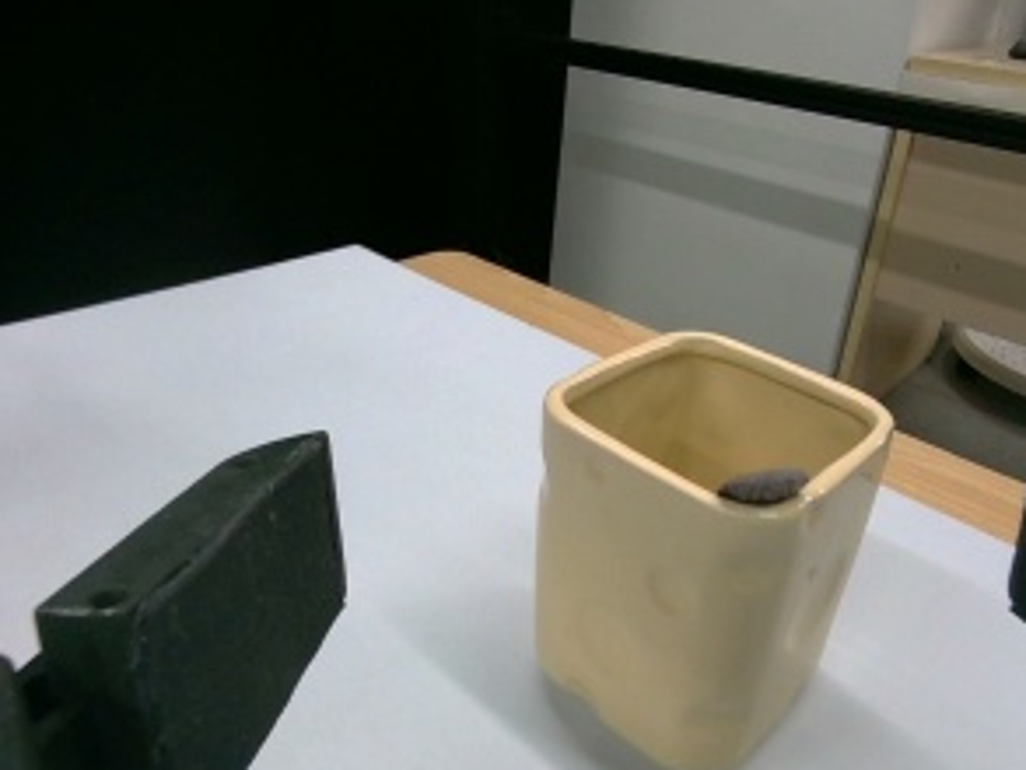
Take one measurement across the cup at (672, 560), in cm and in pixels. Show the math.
Real span ≈ 12.9 cm
Endpoints: (613, 732), (746, 348)
Apparent span = sqrt((746 - 613)^2 + (732 - 348)^2) = 406 px
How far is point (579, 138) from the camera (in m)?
1.736
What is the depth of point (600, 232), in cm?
179.7
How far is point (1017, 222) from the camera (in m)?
1.229
